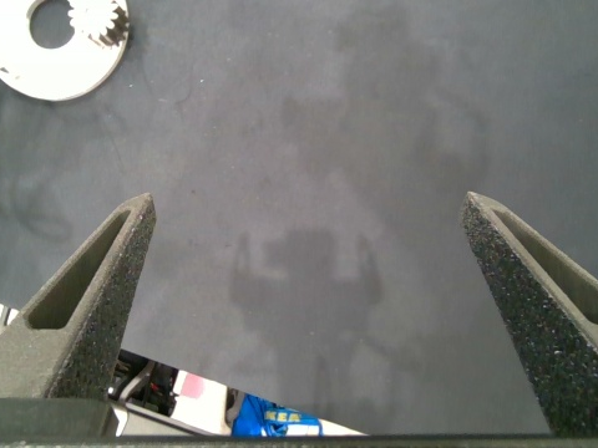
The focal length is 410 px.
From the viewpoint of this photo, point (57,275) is 8.7 cm away.
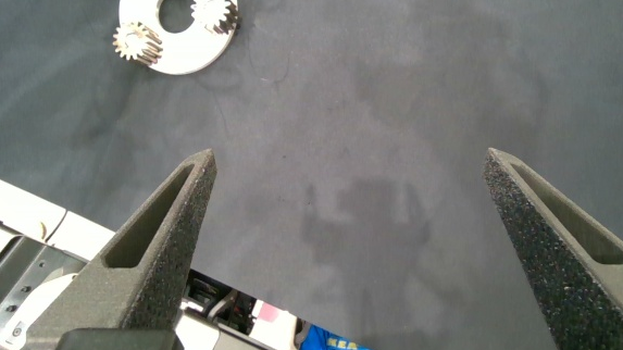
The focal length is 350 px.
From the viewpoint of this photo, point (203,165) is 11.7 cm away.
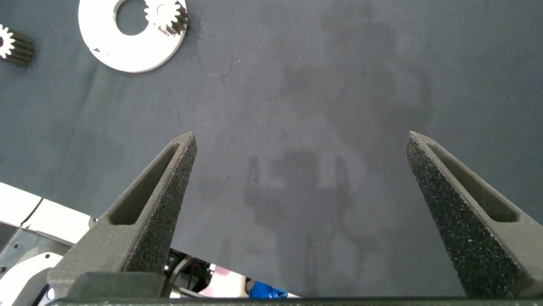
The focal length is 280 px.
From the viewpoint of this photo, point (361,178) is 33.9 cm away.
